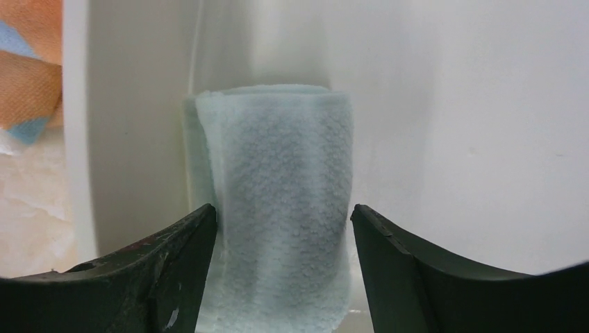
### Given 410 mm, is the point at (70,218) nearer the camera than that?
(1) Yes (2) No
(1)

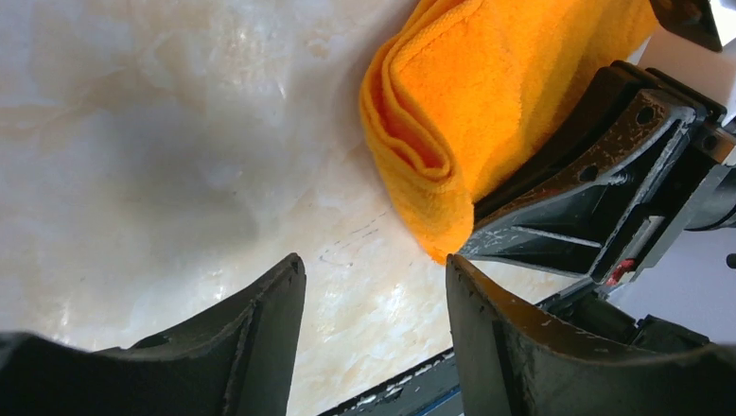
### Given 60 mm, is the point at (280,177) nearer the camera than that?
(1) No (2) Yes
(1)

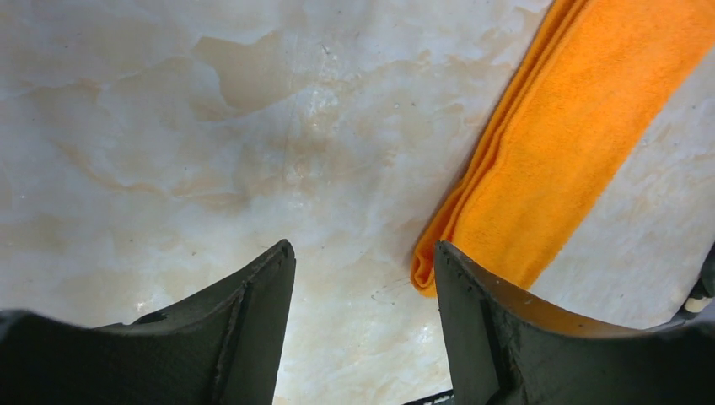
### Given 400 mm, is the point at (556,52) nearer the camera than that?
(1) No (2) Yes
(2)

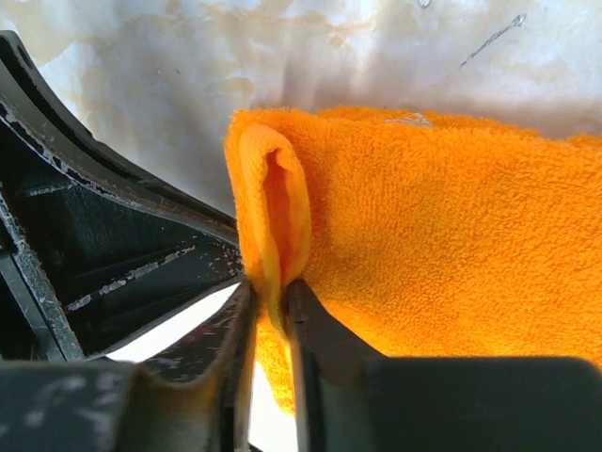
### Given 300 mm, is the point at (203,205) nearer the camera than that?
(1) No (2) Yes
(2)

